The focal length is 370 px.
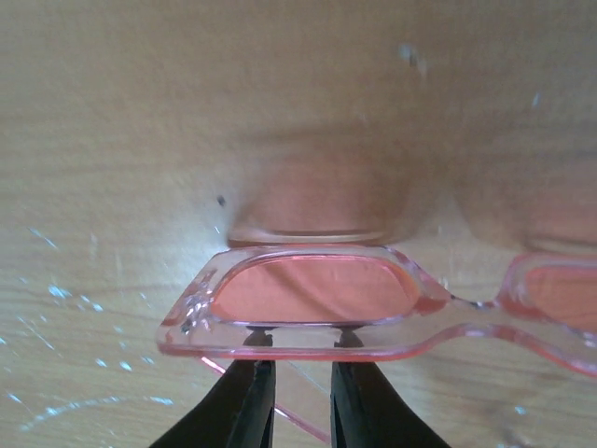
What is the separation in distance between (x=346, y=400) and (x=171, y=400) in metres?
0.128

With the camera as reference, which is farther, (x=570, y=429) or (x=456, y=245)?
(x=570, y=429)

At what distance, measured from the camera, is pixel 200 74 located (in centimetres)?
9.4

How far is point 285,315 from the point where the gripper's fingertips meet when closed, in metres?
0.033

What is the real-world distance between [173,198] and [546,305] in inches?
4.66

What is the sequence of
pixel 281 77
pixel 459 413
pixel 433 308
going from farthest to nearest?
pixel 459 413
pixel 433 308
pixel 281 77

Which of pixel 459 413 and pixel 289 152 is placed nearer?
pixel 289 152

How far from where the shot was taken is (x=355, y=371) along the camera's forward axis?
0.071m

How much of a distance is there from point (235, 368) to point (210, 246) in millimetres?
55

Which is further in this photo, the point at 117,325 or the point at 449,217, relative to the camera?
the point at 117,325

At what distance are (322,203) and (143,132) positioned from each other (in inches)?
2.18

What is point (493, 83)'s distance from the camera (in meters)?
0.083

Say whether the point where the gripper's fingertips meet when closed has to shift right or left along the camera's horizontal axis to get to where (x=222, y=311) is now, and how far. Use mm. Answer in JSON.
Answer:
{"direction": "left", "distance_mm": 29}

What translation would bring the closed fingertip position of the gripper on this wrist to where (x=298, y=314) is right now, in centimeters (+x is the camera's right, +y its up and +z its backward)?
(-0.2, 0.1, -3.1)

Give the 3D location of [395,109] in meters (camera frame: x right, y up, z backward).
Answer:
(0.024, 0.028, -0.090)

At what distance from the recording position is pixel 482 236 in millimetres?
102

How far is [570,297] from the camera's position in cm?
10.6

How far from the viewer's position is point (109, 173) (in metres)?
0.113

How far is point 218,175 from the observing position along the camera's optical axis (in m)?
0.107

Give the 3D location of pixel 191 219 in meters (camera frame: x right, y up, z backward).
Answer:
(-0.034, 0.001, -0.116)

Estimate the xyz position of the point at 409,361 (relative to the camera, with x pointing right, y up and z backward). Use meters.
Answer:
(0.039, -0.050, -0.129)

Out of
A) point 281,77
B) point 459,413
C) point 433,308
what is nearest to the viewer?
point 281,77

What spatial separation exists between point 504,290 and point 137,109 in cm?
11.9

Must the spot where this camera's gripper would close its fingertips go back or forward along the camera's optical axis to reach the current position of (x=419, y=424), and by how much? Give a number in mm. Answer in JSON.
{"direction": "back", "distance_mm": 40}

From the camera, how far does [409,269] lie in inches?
4.36

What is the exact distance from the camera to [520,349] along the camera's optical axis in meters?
0.118
